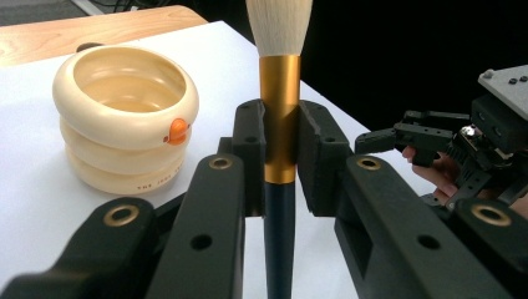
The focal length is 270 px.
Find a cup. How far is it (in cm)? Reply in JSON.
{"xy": [125, 94], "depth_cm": 25.2}
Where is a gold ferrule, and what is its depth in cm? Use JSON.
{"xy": [279, 66], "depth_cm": 9.7}
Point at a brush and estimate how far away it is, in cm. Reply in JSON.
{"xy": [279, 16], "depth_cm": 9.2}
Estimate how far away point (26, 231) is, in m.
0.202
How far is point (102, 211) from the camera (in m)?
0.061
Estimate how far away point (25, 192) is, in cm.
21.8
